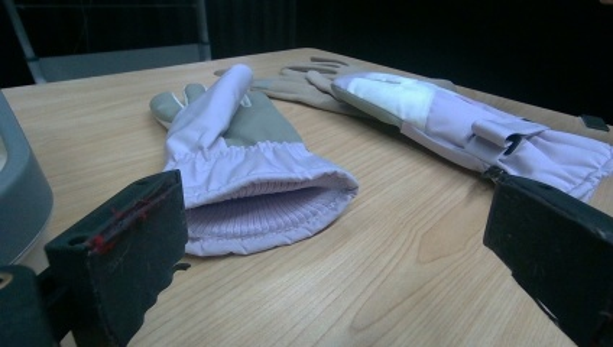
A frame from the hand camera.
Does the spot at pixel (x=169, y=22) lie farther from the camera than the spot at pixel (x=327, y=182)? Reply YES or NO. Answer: YES
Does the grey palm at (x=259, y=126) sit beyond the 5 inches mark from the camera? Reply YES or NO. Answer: YES
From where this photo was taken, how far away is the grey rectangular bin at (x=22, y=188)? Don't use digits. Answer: three inches
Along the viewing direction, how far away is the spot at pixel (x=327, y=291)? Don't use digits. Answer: six inches
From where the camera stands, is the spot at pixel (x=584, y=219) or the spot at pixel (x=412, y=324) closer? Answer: the spot at pixel (x=584, y=219)
